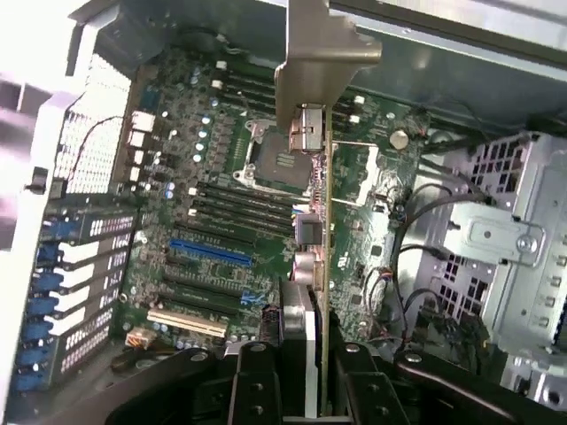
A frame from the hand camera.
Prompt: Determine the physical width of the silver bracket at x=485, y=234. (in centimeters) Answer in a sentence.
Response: The silver bracket at x=485, y=234 is roughly 4.7 centimeters across.

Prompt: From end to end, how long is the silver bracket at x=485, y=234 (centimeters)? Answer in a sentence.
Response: The span of the silver bracket at x=485, y=234 along its longest direction is 8.3 centimeters.

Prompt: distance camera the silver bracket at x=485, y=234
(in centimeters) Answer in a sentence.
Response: The camera is separated from the silver bracket at x=485, y=234 by 30.4 centimeters.

